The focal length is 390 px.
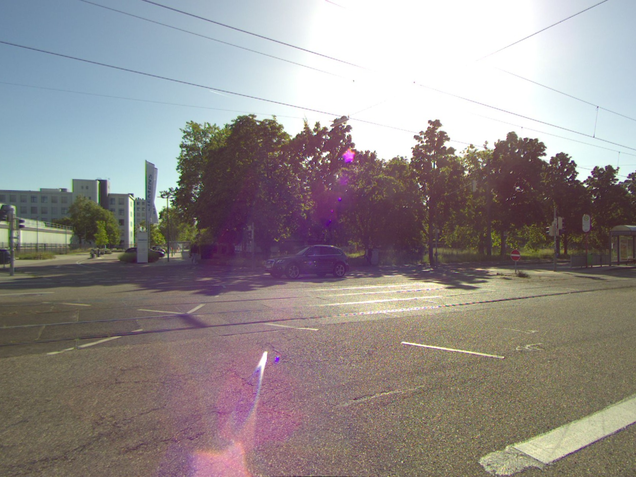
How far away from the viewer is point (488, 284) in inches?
570

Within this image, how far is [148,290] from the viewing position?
11719 mm

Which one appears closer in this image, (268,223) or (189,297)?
(189,297)

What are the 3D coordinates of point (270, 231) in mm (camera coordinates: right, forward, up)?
(-4337, 35926, 573)

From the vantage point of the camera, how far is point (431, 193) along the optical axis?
36.6m

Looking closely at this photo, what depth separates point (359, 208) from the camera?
47709 mm

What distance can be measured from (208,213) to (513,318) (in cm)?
2629

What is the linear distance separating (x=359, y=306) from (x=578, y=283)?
10.6m

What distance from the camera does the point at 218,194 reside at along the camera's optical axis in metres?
29.9

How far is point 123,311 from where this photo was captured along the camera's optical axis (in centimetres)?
807

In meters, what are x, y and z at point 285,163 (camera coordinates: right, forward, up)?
(-2.83, 33.88, 6.26)

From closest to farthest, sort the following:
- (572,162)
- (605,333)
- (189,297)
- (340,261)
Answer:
1. (605,333)
2. (189,297)
3. (340,261)
4. (572,162)

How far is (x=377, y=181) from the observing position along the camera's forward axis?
33828mm

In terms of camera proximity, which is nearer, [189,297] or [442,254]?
[189,297]

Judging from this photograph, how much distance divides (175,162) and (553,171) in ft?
159

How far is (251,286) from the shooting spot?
42.6 feet

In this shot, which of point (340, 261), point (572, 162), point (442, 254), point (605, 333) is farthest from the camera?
point (572, 162)

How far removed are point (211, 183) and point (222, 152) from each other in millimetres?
2711

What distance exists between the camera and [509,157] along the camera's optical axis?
42570mm

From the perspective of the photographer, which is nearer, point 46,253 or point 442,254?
point 442,254

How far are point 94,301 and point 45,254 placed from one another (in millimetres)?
52275

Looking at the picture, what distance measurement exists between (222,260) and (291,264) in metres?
14.1

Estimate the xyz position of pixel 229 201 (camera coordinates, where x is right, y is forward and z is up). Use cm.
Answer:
(-707, 3115, 281)
